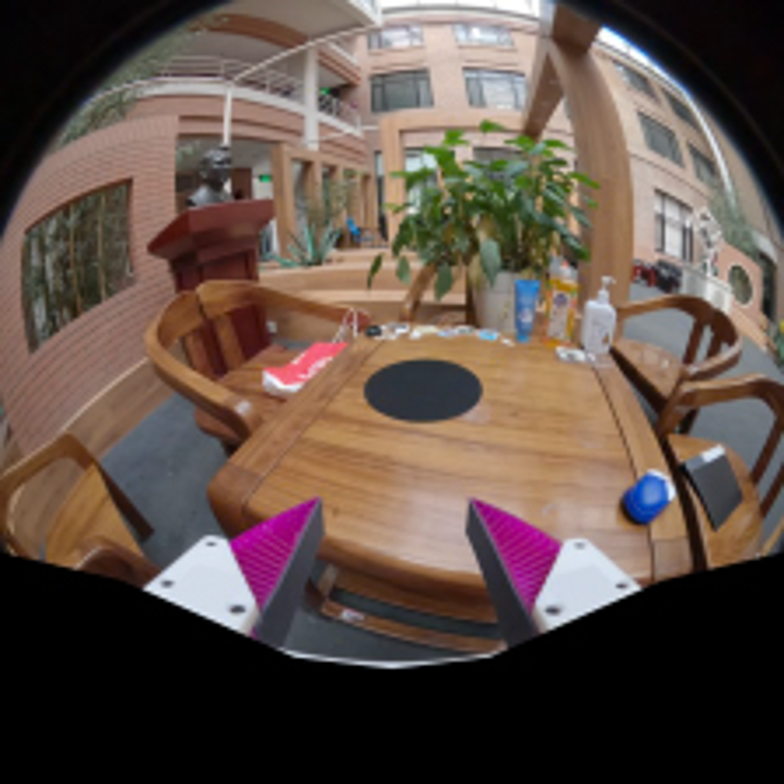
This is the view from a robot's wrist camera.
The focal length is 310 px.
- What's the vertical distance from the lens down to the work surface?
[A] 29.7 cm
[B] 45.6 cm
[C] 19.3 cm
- [A]
